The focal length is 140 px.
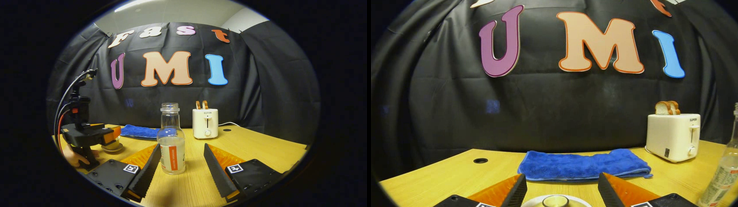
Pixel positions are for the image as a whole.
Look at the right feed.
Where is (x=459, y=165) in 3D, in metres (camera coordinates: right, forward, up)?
(-0.312, 0.328, -0.215)

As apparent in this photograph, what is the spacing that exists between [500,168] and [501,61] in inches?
16.32

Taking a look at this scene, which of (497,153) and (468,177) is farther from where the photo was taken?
(497,153)

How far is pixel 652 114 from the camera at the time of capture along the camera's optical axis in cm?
45.3

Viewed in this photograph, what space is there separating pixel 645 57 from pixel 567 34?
0.334 metres

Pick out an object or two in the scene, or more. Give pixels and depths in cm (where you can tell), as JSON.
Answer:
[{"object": "table", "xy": [428, 181]}, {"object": "toaster", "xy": [673, 136], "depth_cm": 27.4}, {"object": "water bottle", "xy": [728, 164]}]

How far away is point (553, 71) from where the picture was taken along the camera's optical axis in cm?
48.2

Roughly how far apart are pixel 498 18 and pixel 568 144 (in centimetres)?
70.8

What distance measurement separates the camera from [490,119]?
1.696 feet

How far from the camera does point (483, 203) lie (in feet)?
0.201

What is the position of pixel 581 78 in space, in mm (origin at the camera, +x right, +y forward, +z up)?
(93, 476, 102)

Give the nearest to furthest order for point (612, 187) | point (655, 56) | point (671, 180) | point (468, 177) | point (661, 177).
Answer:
1. point (612, 187)
2. point (671, 180)
3. point (661, 177)
4. point (468, 177)
5. point (655, 56)

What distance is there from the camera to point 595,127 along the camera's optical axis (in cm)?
48.2

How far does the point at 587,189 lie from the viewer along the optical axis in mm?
228

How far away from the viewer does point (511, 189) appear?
0.317 ft

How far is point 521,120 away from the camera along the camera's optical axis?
51.0cm

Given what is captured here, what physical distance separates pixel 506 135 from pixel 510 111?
0.110m

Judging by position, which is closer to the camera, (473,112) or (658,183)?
(658,183)
